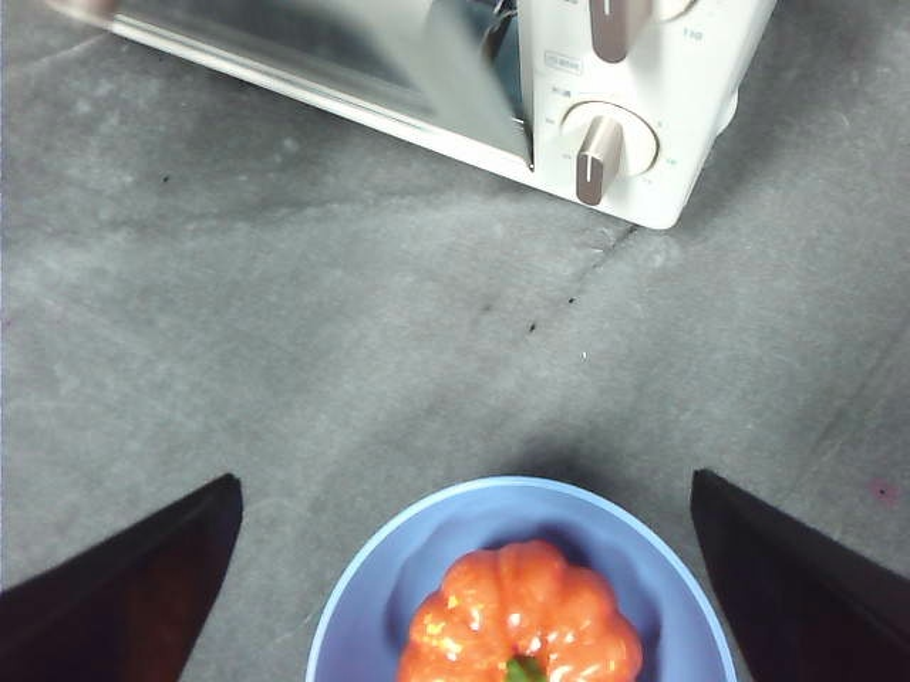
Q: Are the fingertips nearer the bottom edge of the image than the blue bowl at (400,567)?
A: no
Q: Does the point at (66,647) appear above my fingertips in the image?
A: no
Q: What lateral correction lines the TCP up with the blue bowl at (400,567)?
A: left: 1.0 inches
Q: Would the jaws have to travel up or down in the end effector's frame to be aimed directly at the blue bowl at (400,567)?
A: down
